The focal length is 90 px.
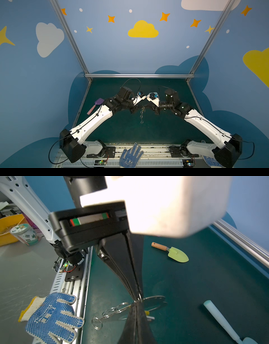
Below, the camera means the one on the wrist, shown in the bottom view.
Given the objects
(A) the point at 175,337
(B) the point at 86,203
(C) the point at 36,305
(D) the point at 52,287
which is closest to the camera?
(B) the point at 86,203

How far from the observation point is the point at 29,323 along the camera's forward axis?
29.3 centimetres

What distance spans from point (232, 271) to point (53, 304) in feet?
2.349

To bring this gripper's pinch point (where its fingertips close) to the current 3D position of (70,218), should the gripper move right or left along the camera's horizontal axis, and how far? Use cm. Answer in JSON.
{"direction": "left", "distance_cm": 4.6}

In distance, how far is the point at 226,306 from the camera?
1.056ft

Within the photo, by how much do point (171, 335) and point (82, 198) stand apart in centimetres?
37.2

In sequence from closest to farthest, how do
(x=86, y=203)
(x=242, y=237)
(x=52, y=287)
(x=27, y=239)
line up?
(x=86, y=203) < (x=52, y=287) < (x=242, y=237) < (x=27, y=239)

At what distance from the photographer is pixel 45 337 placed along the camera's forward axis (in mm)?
280

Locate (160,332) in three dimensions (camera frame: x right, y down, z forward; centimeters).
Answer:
(7.6, 22.7, 28.6)

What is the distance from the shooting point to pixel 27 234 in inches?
20.22

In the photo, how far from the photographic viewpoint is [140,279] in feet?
0.341

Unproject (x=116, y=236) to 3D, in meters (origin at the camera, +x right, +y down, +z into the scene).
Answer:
(-0.016, -0.013, 0.080)

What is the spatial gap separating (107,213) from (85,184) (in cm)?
3.8

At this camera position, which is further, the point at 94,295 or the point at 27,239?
the point at 27,239

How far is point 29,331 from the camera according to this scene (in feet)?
0.933

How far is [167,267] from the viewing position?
16.78 inches

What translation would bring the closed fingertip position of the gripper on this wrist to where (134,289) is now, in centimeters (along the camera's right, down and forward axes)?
(0.0, -1.3, 0.7)

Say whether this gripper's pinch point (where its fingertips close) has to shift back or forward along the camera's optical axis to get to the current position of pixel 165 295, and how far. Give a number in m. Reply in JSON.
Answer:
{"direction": "forward", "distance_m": 0.257}

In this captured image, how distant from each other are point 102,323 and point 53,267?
1.152 feet

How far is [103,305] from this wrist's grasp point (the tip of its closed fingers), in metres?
0.299

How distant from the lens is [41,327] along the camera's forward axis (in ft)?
0.971

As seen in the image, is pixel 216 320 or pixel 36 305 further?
pixel 36 305

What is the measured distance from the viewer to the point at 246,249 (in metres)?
0.397

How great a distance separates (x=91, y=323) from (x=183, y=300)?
32.2 cm

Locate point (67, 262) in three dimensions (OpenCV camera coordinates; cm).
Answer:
(-32.6, 4.5, 45.2)

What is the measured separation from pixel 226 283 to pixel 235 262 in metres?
0.134
